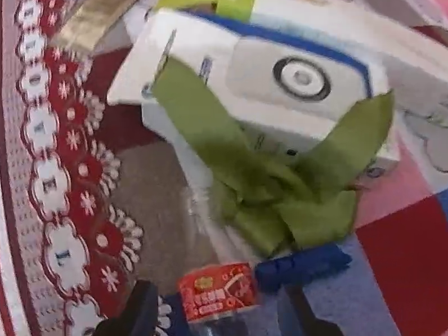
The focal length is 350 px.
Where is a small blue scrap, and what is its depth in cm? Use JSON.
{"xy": [303, 265], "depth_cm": 17.2}
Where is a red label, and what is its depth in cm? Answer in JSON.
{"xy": [219, 292], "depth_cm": 14.2}
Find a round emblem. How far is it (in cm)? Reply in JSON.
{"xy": [286, 77], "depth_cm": 18.0}
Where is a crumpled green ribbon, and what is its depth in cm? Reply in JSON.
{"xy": [274, 178], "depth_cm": 18.1}
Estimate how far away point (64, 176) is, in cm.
18.0
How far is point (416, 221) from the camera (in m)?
0.194
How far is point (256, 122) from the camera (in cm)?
16.9
